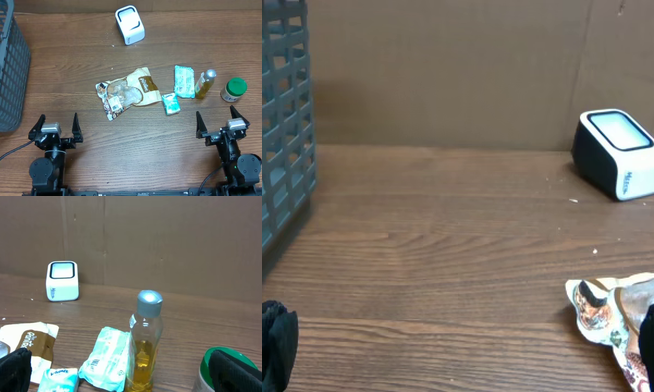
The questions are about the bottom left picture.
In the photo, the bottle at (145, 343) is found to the right of the gripper.
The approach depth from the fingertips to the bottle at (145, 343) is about 10.5 centimeters.
